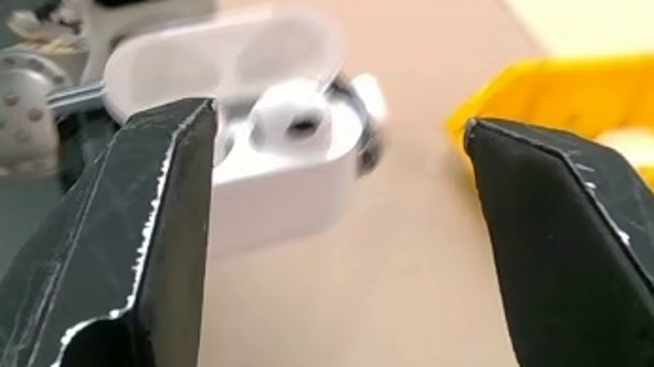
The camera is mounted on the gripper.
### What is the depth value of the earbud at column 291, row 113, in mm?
Around 150 mm.

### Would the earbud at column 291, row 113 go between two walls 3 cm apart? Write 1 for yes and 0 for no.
1

